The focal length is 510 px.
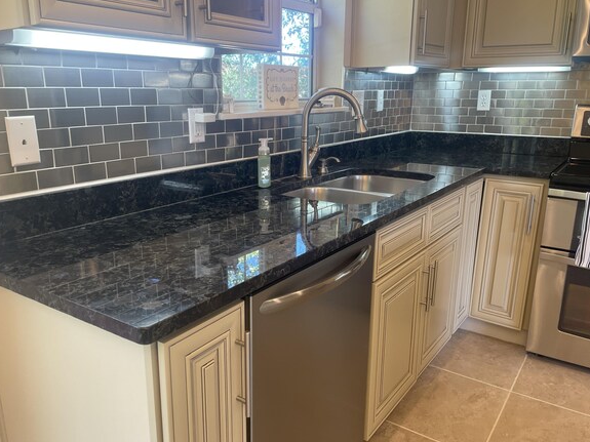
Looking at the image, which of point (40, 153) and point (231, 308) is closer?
point (231, 308)

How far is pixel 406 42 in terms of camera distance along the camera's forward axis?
2424 mm

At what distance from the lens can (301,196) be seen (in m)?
2.06

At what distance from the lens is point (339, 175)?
91.6 inches

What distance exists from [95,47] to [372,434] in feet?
5.27

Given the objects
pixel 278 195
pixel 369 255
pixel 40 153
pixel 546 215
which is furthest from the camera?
pixel 546 215

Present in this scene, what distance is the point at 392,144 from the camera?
121 inches

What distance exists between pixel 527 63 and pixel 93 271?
240cm

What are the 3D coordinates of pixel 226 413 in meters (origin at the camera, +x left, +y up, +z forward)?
(0.15, -0.41, 1.08)

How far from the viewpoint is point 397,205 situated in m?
1.72

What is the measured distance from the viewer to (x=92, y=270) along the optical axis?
1.11 m

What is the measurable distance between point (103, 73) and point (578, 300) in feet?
7.18

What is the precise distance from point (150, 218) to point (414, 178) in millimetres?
1336

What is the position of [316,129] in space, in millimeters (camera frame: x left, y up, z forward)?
(-97, 412, 2323)

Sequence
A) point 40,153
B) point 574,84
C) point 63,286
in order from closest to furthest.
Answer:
point 63,286
point 40,153
point 574,84

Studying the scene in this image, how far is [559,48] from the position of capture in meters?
2.54

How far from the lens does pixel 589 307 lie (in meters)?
2.33

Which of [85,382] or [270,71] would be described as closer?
[85,382]

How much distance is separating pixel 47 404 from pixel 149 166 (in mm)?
764

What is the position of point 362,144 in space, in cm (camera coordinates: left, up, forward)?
(-36, 41, 277)

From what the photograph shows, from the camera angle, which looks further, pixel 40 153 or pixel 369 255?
pixel 369 255

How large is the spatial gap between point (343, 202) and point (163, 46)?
1047 mm

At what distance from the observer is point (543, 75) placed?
285 cm
